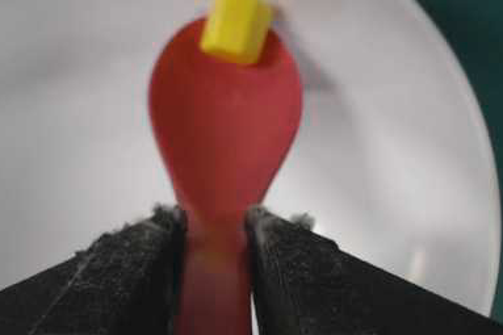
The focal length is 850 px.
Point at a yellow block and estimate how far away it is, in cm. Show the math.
Location: (238, 21)
Edge pixels: (208, 18), (264, 36)
Size in the image = √((264 − 208)² + (36 − 18)²) = 59 px
Real size ≈ 1.4 cm
Distance from the camera = focal length × real size ÷ size in the image = 850 × 1.4 ÷ 59 = 20.2 cm
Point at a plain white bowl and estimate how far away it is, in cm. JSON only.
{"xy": [1, 146], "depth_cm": 23.6}
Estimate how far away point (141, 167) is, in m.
0.25
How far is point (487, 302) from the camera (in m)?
0.19
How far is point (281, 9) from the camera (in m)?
0.22
